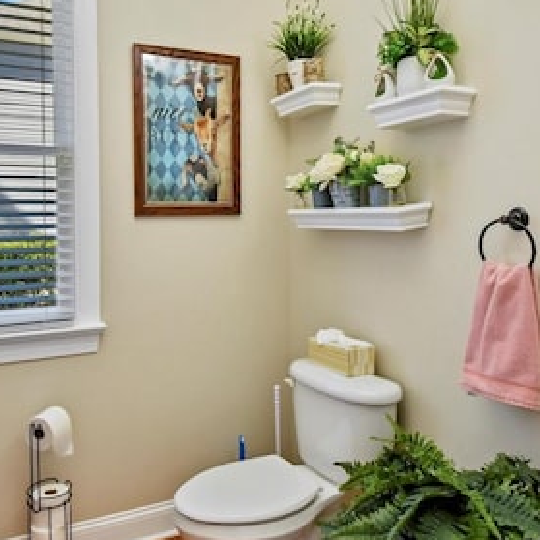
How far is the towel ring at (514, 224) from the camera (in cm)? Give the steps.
Opposite edges: (527, 211), (527, 265)
True size: about 14.7 cm
Size in pixels = 265 - 211 = 54 px
Focal length: about 570 px
Distance = focal length * true size / size in pixels = 570 * 14.7 / 54 = 155.2 cm
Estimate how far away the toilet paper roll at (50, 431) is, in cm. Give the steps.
Opposite edges: (58, 405), (58, 456)
True size: about 17.4 cm
Size in pixels = 456 - 405 = 51 px
Distance = focal length * true size / size in pixels = 570 * 17.4 / 51 = 194.5 cm
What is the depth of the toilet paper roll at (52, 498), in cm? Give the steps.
Opposite edges: (28, 496), (71, 496)
True size: about 15.1 cm
Size in pixels = 71 - 28 = 43 px
Distance = focal length * true size / size in pixels = 570 * 15.1 / 43 = 200.2 cm
